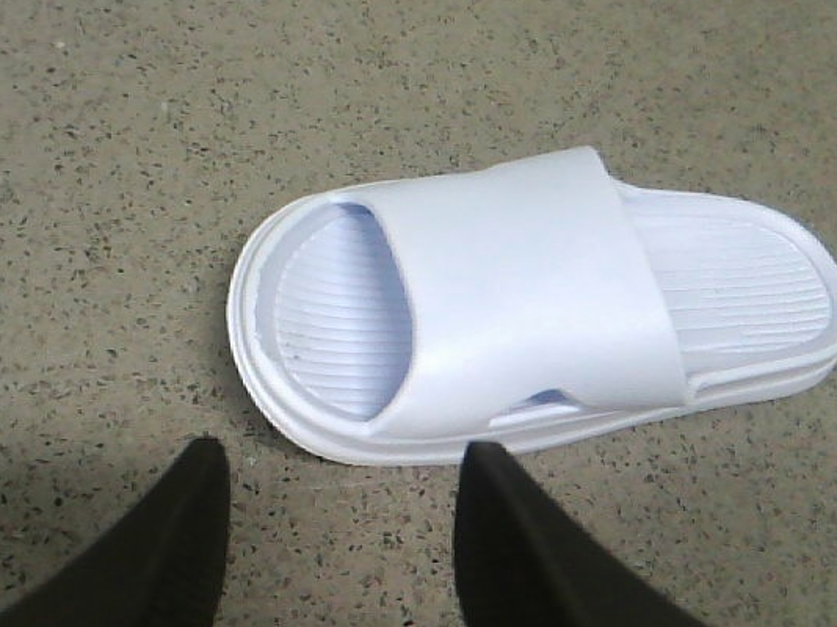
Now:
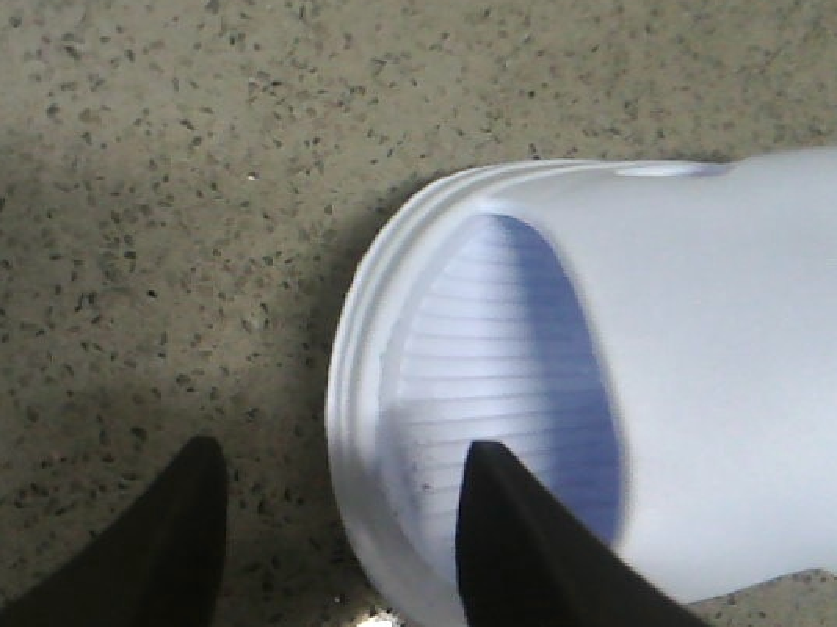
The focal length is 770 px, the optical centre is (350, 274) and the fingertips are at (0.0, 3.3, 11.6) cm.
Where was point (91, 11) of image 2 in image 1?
[84, 112]
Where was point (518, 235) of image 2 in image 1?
[360, 218]
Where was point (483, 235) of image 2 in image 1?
[339, 222]
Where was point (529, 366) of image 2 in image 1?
[370, 292]
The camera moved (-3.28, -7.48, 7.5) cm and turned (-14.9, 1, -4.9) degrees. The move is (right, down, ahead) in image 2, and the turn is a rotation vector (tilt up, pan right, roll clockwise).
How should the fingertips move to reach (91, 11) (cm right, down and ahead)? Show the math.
Match in image 1: (84, 112)
Lens distortion: small
Corrected for the turn = (84, 112) rotated by (14.9, -1, 4.9) degrees = (67, -143)
Disparity in y = -143 - 11 = -154 px
Pixels from centre = -143 - 274 = -417 px
Depth = (focal length * move down - pixels from centre * move ahead) / disparity = (770 * (-7.48) - (-417) * 7.5) / (-154) = (-5759.6 - (-3127.5)) / (-154) = -2632.1 / (-154) = 17.1 cm
Right of the camera = (x - centre x) * depth / focal length = (91 - 350) * 17.1 / 770 = -5.8 cm
Down from the camera = (y - centre y) * depth / focal length = (11 - 274) * 17.1 / 770 = -5.8 cm
From the fingertips = (right, down, depth) - fingertips = (-5.8, -5.8, 17.1) - (0.0, 3.3, 11.6) = (-5.8, -9.1, 5.5) cm
Is that point where the fingertips would close? no
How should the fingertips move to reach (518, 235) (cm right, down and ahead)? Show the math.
Match in image 1: (360, 218)
Lens distortion: small
Corrected for the turn = (360, 218) rotated by (14.9, -1, 4.9) degrees = (361, 9)
Disparity in y = 9 - 235 = -226 px
Pixels from centre = 9 - 274 = -265 px
Depth = (focal length * move down - pixels from centre * move ahead) / disparity = (770 * (-7.48) - (-265) * 7.5) / (-226) = (-5759.6 - (-1987.5)) / (-226) = -3772.1 / (-226) = 16.7 cm
Right of the camera = (x - centre x) * depth / focal length = (518 - 350) * 16.7 / 770 = 3.6 cm
Down from the camera = (y - centre y) * depth / focal length = (235 - 274) * 16.7 / 770 = -0.8 cm
From the fingertips = (right, down, depth) - fingertips = (3.6, -0.8, 16.7) - (0.0, 3.3, 11.6) = (3.6, -4.1, 5.1) cm
Is that point where the fingertips would close? no
